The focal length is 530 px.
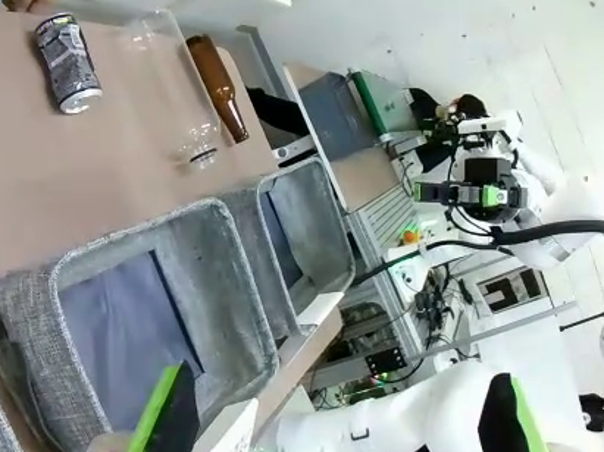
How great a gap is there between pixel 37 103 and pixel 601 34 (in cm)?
331.1

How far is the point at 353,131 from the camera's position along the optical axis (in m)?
1.845

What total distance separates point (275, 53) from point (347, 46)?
20.97 inches

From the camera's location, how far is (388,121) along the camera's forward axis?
1945 mm

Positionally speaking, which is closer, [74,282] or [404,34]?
[74,282]

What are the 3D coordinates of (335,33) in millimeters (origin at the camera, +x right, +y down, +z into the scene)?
(222, -1283, 3378)

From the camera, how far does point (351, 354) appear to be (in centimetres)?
218.0

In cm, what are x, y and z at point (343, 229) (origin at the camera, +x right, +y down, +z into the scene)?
(7.2, 0.6, 93.2)

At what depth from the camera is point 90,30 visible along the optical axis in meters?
0.661

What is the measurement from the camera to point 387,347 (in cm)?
208.9

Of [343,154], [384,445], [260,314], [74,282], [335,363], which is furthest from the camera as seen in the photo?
[335,363]

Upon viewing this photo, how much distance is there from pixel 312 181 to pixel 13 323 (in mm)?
626

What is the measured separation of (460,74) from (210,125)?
9.046ft

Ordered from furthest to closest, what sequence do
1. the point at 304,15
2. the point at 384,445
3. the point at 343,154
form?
the point at 304,15 > the point at 343,154 > the point at 384,445

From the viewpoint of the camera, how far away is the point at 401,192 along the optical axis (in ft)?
8.559

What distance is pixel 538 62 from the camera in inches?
117.98

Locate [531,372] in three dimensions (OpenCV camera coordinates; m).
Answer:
(0.966, 0.607, 2.042)

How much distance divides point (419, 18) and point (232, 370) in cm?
307.1

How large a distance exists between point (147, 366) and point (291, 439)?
0.464 meters

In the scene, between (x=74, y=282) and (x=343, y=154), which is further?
(x=343, y=154)

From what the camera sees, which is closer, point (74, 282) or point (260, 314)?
point (74, 282)

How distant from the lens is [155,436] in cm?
10.8

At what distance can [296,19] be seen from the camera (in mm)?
3417
